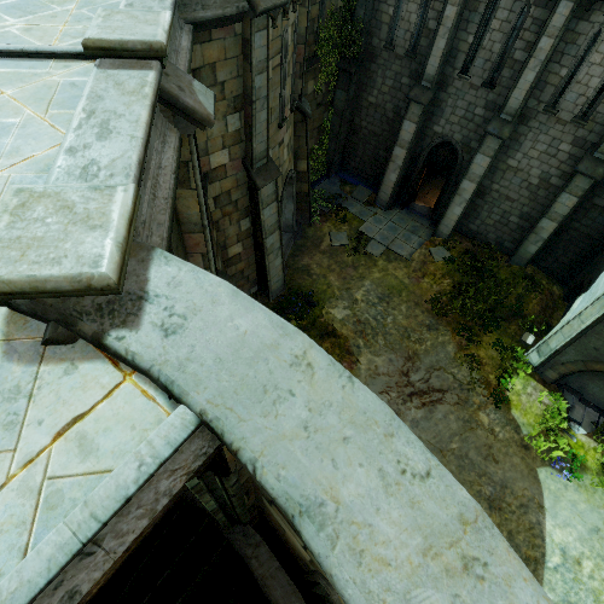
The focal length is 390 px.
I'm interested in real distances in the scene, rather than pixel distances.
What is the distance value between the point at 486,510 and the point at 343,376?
39.1 ft

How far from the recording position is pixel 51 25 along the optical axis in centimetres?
513

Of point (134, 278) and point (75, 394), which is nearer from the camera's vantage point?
point (75, 394)

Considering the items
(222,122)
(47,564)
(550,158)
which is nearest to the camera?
(47,564)

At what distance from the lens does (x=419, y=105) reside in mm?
14829

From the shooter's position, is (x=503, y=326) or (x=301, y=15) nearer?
(x=301, y=15)

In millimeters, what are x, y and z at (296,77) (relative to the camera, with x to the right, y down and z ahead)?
(-189, -7354, 12354)

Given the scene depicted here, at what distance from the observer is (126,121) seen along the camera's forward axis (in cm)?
375

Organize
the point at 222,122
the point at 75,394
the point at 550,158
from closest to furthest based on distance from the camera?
the point at 75,394 → the point at 222,122 → the point at 550,158

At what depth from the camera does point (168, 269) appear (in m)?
2.80

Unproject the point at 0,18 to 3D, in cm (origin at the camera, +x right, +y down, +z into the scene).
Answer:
(-417, -392, 514)

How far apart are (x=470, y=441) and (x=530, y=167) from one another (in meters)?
10.2

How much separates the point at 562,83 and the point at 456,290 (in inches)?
305

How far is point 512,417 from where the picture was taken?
1294 centimetres

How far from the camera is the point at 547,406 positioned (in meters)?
13.2

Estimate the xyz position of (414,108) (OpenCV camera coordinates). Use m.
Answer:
(4.44, -7.68, 14.99)

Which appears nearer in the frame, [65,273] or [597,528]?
[65,273]

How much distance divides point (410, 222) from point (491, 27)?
7970 mm

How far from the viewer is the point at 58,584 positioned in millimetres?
1901

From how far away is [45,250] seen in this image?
2488 millimetres

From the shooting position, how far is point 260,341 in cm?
254

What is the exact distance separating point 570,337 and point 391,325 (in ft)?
18.5

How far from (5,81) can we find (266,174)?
7.33m
